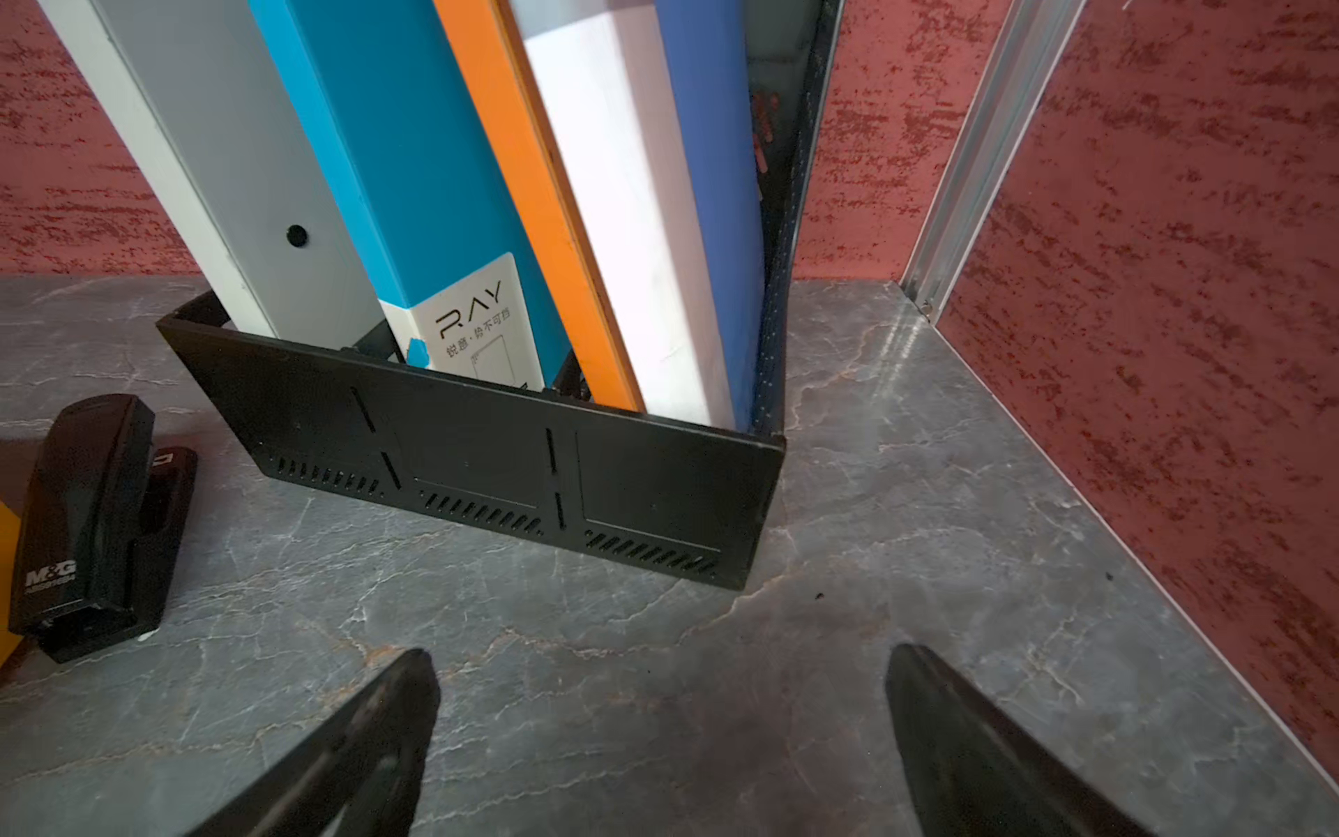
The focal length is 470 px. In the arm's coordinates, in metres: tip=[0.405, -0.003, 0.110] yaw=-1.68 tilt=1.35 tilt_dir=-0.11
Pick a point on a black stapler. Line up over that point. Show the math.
Black stapler: at (109, 492)
Spot straight below the gripper: (656, 814)
Error right in the picture ~ -0.220 m
Error up in the picture ~ 0.082 m
Picture right, in the arm's axes = (cos(yaw), sin(yaw)) = (cos(-1.68), sin(-1.68)) = (-0.109, -0.994)
Picture up, in the arm's axes = (-sin(yaw), cos(yaw)) = (0.994, -0.109)
Move = error right * picture right + error up * picture up = -0.220 * (-0.109, -0.994) + 0.082 * (0.994, -0.109) = (0.105, 0.210) m
Goal = tip + move = (0.405, -0.003) + (0.105, 0.210) = (0.510, 0.207) m
Length of the move = sqrt(0.105**2 + 0.210**2) = 0.235 m
Lined up to begin with (within 0.02 m)? 0.235 >= 0.02, so no
